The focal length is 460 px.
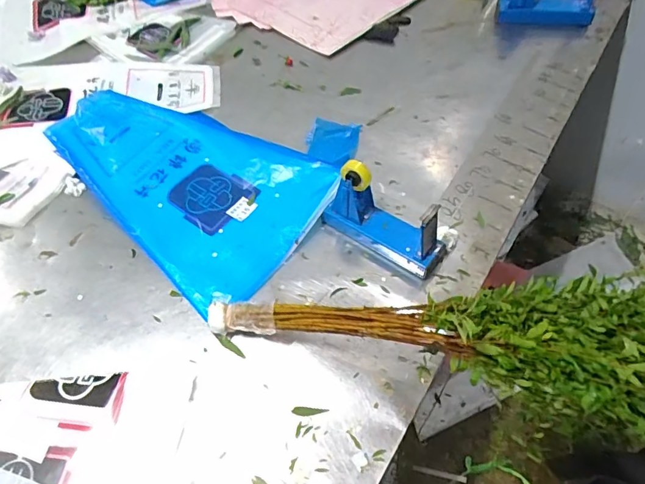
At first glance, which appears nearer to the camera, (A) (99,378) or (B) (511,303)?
(B) (511,303)

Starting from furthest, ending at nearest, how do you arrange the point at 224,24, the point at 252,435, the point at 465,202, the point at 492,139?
1. the point at 224,24
2. the point at 492,139
3. the point at 465,202
4. the point at 252,435

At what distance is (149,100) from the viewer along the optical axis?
3.177ft

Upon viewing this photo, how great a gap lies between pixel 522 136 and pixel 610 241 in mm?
943

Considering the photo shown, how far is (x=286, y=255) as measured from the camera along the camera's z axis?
73.6 centimetres

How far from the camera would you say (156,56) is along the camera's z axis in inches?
41.16

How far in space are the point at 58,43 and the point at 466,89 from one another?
0.956 metres

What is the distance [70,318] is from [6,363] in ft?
0.324

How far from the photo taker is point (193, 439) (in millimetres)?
593

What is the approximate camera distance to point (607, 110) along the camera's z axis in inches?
56.41

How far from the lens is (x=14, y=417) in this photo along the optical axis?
1.986ft

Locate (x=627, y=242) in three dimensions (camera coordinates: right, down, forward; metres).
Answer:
(1.116, 0.001, 1.673)

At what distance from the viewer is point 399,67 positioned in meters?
0.978

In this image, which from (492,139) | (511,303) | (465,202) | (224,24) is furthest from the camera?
(224,24)

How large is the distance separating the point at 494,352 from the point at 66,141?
0.857 m

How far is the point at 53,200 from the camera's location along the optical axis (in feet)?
2.730

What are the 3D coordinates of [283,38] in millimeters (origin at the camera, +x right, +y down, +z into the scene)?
(-89, -470, 1053)

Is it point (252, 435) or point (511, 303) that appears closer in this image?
point (511, 303)

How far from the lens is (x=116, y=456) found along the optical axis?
58.1 cm

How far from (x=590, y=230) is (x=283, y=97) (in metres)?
1.341

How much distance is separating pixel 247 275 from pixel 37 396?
32.7cm

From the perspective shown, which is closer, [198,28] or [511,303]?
[511,303]

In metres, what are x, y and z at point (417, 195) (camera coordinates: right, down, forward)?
(0.168, -0.081, 0.804)
